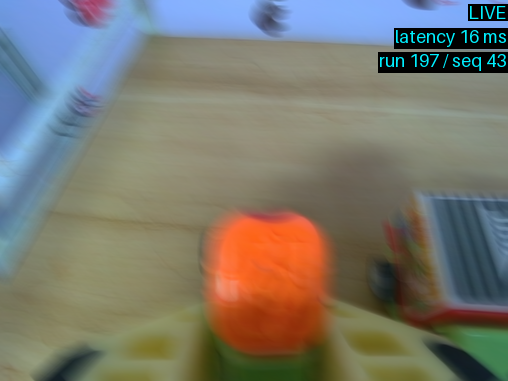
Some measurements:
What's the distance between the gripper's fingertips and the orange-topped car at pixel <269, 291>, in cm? 3.5
